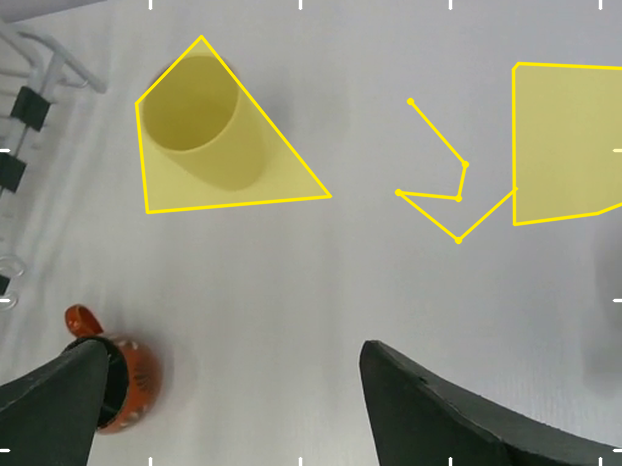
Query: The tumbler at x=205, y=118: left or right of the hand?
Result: left
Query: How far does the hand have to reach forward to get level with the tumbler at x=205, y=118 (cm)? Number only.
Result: 27.7
